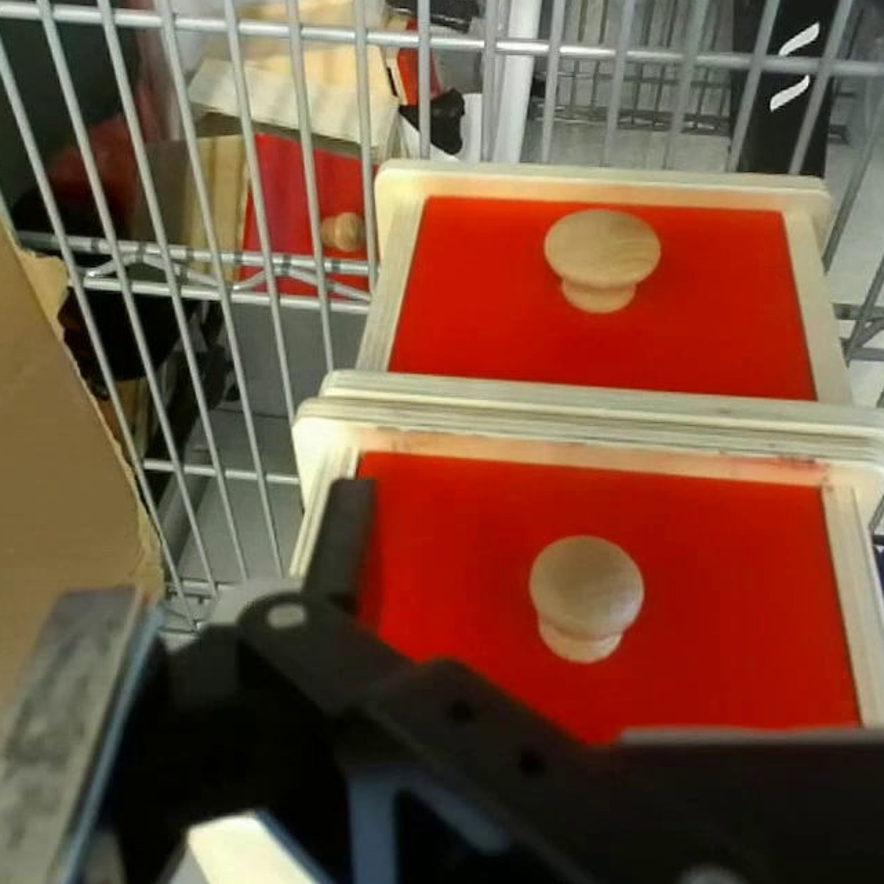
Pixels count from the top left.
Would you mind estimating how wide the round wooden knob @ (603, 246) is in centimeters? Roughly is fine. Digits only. 3
